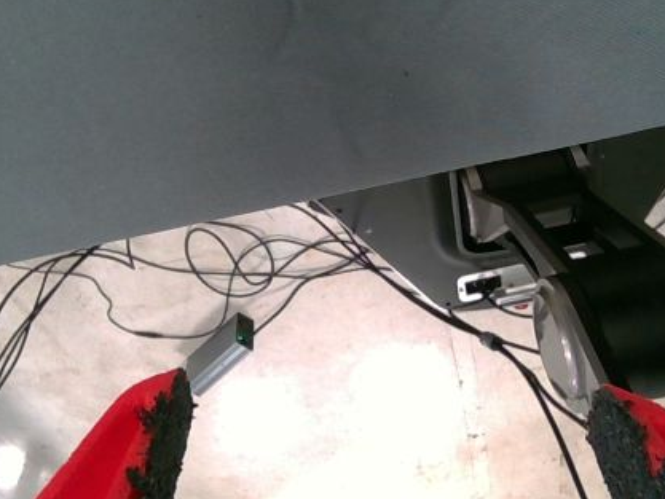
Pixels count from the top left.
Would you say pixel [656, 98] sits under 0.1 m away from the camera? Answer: No.
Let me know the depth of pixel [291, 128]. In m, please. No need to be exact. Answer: 0.22 m.
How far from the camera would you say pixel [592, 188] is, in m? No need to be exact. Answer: 0.83 m.
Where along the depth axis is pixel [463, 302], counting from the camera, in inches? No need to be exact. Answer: 41 in.
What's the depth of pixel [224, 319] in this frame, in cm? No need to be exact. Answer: 147 cm.
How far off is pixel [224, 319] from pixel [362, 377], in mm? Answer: 399 mm.
